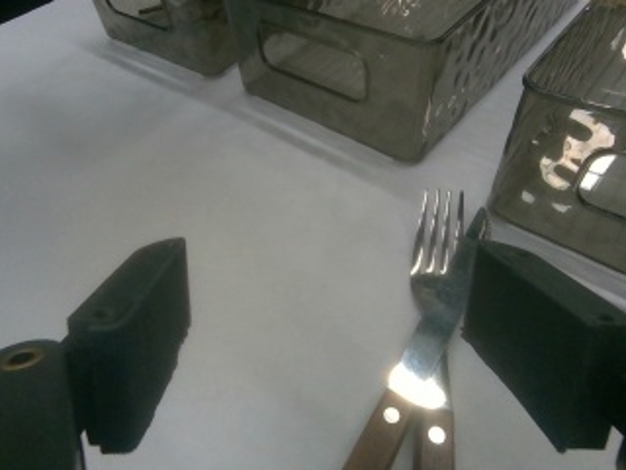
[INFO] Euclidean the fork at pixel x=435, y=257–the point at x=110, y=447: 17.7 cm
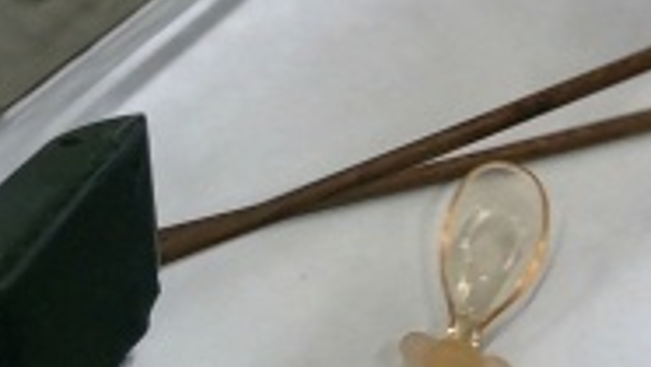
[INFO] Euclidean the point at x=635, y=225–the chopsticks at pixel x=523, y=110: 4.6 cm
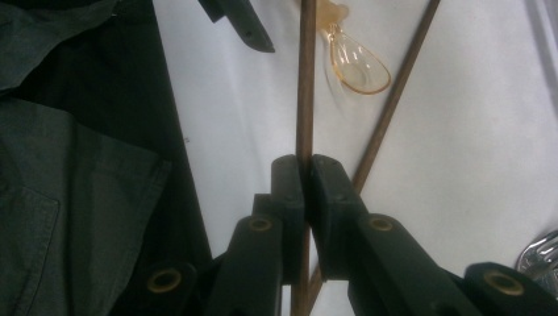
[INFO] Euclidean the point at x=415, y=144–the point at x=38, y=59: 27.5 cm
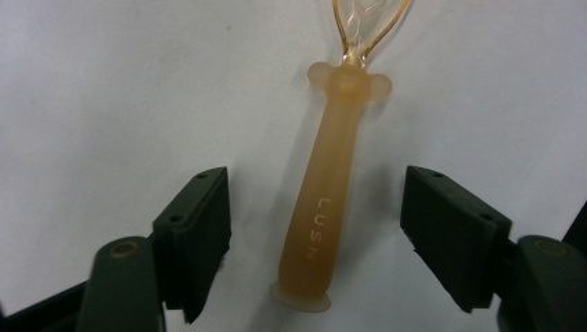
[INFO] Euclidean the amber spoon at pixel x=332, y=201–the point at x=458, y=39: 7.4 cm
